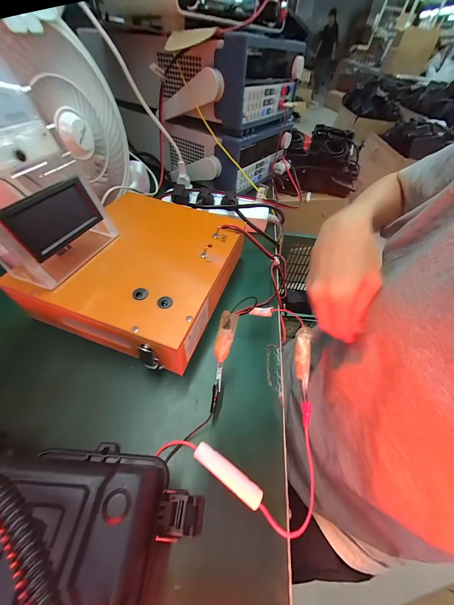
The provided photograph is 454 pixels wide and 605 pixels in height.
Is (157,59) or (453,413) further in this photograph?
(157,59)

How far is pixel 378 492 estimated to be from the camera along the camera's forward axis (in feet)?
0.696

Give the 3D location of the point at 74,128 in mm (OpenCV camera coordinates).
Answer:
(-167, -191, 238)

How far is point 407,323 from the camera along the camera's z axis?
0.568 feet

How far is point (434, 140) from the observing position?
1.588 m

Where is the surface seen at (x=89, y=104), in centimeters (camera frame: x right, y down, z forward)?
(-16.3, -23.4, 25.6)

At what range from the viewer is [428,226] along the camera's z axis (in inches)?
7.63

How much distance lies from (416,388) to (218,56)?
48.7 centimetres

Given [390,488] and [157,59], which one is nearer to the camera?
[390,488]

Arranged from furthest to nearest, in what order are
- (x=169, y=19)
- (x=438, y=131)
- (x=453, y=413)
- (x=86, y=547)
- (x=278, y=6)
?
(x=438, y=131) → (x=278, y=6) → (x=169, y=19) → (x=453, y=413) → (x=86, y=547)

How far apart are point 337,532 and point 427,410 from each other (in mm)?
250

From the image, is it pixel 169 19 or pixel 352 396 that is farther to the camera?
pixel 169 19

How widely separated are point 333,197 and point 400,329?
3.461 ft

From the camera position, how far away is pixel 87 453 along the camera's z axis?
0.519ft

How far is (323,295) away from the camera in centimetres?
21.0

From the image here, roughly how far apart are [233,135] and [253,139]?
0.149ft

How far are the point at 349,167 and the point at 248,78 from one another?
2.759ft

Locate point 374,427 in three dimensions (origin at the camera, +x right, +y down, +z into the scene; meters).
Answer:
(0.146, 0.124, 0.215)

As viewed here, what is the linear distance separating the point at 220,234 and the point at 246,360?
15.2cm

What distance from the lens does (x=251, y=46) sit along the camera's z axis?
0.289 meters

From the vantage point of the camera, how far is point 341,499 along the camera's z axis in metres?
0.263

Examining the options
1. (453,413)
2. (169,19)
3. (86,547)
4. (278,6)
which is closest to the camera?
(86,547)

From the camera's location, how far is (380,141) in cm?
201.2
